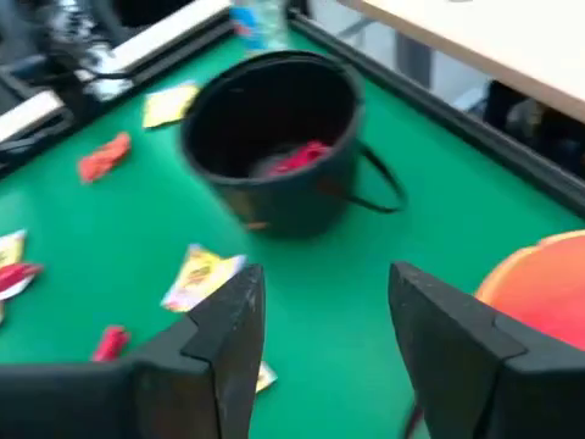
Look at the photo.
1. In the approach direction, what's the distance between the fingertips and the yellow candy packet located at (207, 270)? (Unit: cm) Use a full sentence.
Looking down the gripper's axis, the fingertips are behind the yellow candy packet located at (207, 270) by 27.8 centimeters.
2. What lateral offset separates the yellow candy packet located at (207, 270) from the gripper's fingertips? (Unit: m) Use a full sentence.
The sideways correction needed to align the end effector with the yellow candy packet located at (207, 270) is 0.094 meters to the left.
